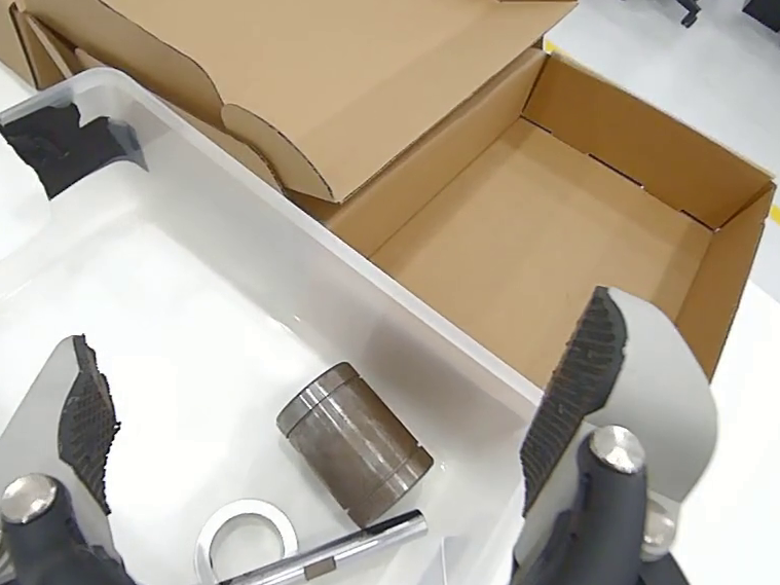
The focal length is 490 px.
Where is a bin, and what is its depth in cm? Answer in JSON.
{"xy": [231, 156], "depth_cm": 25.1}
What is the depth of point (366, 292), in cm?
25.1
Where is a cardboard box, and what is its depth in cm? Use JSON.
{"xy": [334, 20], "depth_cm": 36.4}
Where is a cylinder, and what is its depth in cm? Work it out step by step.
Pixel: (354, 454)
Edges: (304, 389), (400, 499)
Apparent size = sqrt((400 - 304)**2 + (499 - 389)**2) = 146 px
Actual size ~ 7.2 cm
Depth = focal length * actual size / apparent size = 490 * 7.2 / 146 = 24.2 cm
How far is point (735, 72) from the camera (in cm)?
224.8
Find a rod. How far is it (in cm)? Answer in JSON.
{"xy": [324, 560], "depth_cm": 24.6}
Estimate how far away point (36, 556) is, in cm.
6.8
